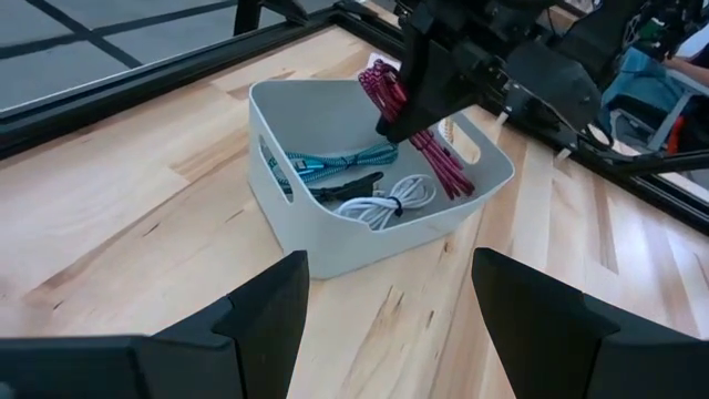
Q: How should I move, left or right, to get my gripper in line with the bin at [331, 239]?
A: left
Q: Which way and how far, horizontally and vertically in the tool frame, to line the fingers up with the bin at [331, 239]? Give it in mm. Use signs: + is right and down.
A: [-27, 42]
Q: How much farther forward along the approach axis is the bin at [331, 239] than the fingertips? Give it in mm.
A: 104
